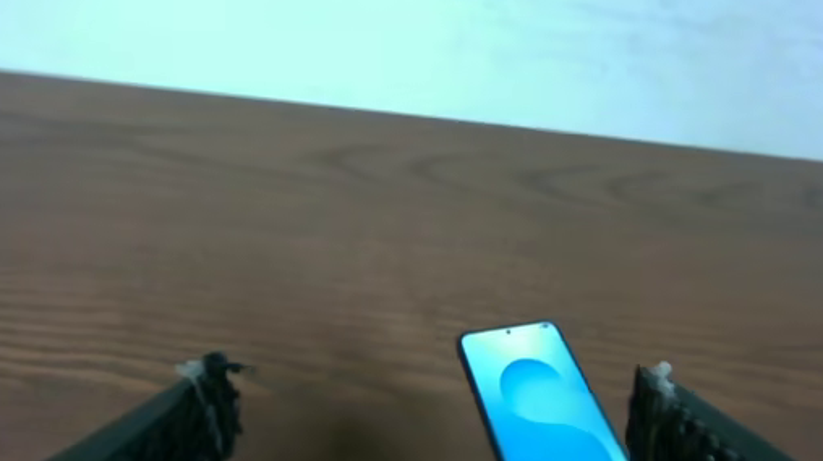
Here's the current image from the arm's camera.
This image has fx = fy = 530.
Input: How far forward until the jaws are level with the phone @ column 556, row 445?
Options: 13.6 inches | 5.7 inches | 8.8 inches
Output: 5.7 inches
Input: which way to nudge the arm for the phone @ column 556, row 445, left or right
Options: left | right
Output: right
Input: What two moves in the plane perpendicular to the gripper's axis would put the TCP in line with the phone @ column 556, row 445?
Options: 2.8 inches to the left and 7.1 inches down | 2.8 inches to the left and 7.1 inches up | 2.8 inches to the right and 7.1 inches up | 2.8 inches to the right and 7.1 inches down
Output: 2.8 inches to the right and 7.1 inches down
